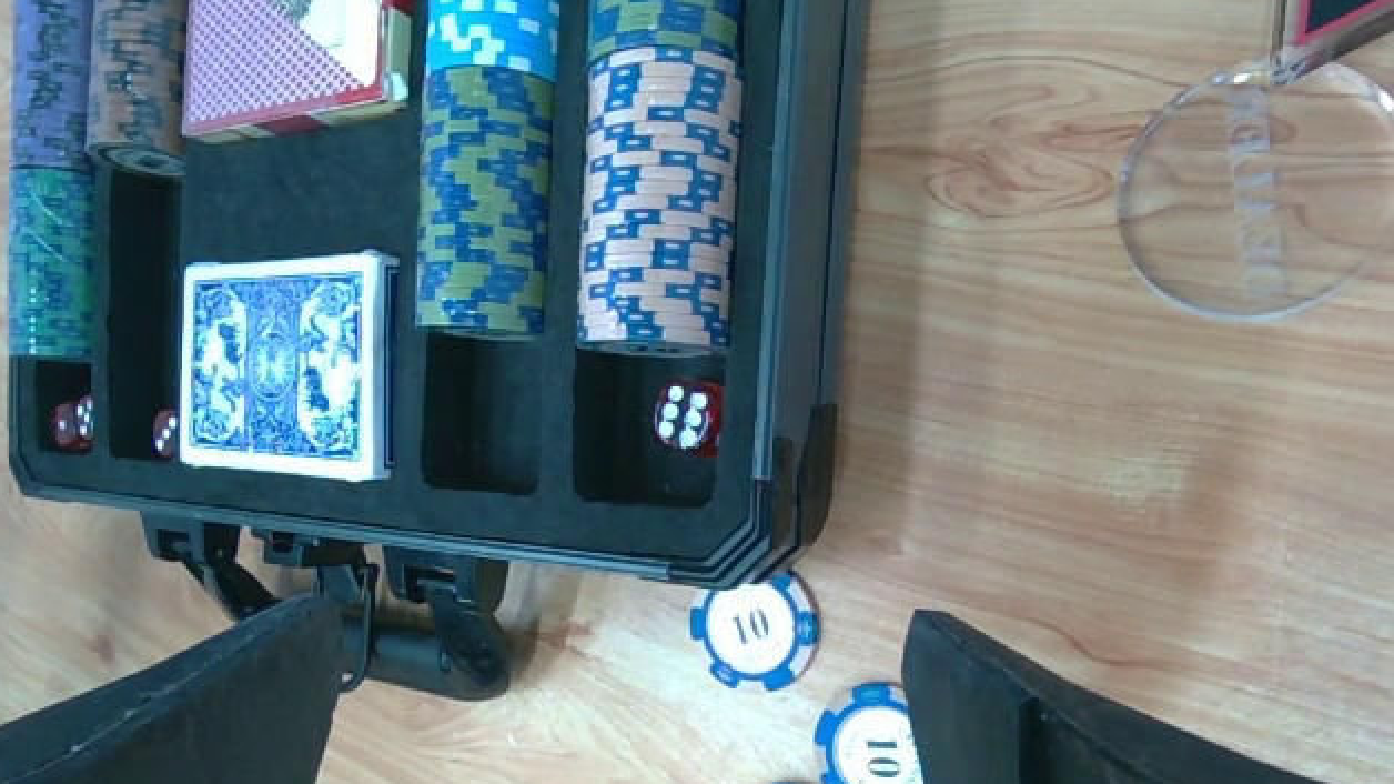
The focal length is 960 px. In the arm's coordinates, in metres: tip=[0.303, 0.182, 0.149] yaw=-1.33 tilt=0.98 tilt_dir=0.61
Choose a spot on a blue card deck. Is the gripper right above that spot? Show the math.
Blue card deck: at (283, 320)
Going straight down, the gripper lands at: (866, 571)
Offset right in the picture ≈ -0.162 m
Offset up in the picture ≈ 0.076 m
Picture right, in the arm's axes = (cos(yaw), sin(yaw)) = (cos(-1.33), sin(-1.33)) = (0.238, -0.971)
Picture up, in the arm's axes = (-sin(yaw), cos(yaw)) = (0.971, 0.238)
Move = offset right * picture right + offset up * picture up = -0.162 * (0.238, -0.971) + 0.076 * (0.971, 0.238) = (0.035, 0.175) m
Goal = tip + move = (0.303, 0.182) + (0.035, 0.175) = (0.338, 0.357) m
Length of the move = sqrt(0.035^2 + 0.175^2) = 0.178 m
Lined up (within 0.02 m)? 0.178 >= 0.02, so no
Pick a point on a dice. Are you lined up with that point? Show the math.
Dice: at (689, 411)
Going straight down, the gripper lands at: (866, 571)
Offset right in the picture ≈ -0.031 m
Offset up in the picture ≈ 0.043 m
Picture right, in the arm's axes = (cos(yaw), sin(yaw)) = (cos(-1.33), sin(-1.33)) = (0.238, -0.971)
Picture up, in the arm's axes = (-sin(yaw), cos(yaw)) = (0.971, 0.238)
Move = offset right * picture right + offset up * picture up = -0.031 * (0.238, -0.971) + 0.043 * (0.971, 0.238) = (0.034, 0.040) m
Goal = tip + move = (0.303, 0.182) + (0.034, 0.040) = (0.337, 0.222) m
Length of the move = sqrt(0.034^2 + 0.040^2) = 0.052 m
Lined up (within 0.02 m)? 0.052 >= 0.02, so no
